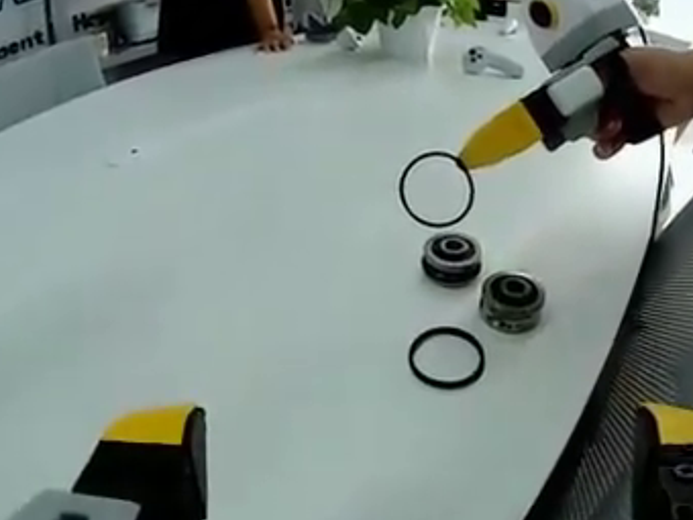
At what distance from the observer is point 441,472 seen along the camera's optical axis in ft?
0.611

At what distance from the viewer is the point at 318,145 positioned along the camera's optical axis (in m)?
0.505

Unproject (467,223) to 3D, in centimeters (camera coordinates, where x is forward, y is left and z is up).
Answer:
(35.2, -10.2, 3.1)

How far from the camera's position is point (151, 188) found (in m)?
0.445

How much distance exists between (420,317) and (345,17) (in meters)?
0.813

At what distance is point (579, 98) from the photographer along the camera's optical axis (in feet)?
0.685

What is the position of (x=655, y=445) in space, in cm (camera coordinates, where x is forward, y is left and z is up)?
(7.4, -6.8, -4.6)

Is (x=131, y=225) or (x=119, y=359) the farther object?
(x=131, y=225)

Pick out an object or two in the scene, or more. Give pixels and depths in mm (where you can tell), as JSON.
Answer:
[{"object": "wheels", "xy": [453, 260], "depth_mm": 287}, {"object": "held ring", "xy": [404, 190]}, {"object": "loose ring", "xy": [416, 359]}]

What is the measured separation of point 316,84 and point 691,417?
76.5 centimetres

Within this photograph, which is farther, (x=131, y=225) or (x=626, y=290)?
(x=131, y=225)

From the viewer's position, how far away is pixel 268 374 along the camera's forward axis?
0.801 ft

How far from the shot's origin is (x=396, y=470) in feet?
0.624

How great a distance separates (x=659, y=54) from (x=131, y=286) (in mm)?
432

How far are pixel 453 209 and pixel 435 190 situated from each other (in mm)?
37

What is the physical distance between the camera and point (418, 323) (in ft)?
0.875

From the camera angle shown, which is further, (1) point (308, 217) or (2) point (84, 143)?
(2) point (84, 143)

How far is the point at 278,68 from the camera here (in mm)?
876
